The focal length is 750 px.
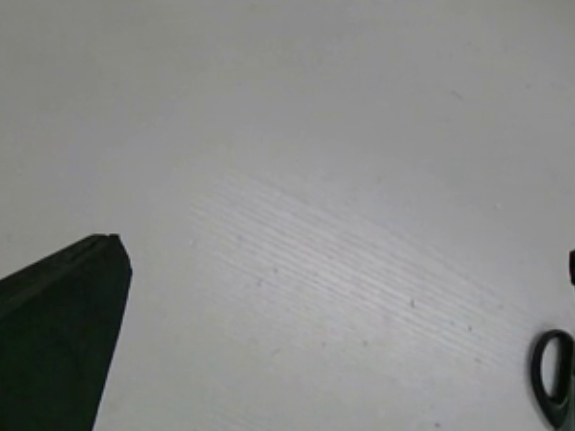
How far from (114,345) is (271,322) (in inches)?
10.90

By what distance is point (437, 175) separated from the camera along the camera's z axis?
48.1 centimetres

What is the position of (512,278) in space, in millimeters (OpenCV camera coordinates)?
(149, 42, 485)

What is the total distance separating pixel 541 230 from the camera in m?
0.50

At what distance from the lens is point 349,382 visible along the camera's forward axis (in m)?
0.43

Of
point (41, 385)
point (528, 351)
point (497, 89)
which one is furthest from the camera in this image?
point (497, 89)

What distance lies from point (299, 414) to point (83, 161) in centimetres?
17.8

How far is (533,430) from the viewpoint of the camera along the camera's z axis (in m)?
0.47

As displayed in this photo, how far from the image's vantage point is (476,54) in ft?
1.68

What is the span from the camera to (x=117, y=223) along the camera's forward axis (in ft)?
1.33

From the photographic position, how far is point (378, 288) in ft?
1.48

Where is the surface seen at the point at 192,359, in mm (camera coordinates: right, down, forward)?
(-48, 75, 406)

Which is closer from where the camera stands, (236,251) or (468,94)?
(236,251)

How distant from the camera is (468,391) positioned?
0.46 m

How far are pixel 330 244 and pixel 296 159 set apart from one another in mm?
54

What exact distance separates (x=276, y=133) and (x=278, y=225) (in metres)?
0.06

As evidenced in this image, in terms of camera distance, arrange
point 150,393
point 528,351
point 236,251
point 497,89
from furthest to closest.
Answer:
point 497,89 → point 528,351 → point 236,251 → point 150,393

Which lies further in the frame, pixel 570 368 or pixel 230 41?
pixel 570 368

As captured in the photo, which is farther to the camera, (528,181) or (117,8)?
(528,181)

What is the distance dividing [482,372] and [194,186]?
21.0 cm

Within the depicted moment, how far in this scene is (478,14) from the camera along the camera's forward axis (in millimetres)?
520

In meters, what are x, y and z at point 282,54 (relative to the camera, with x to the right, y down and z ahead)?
(-0.002, -0.099, 0.459)
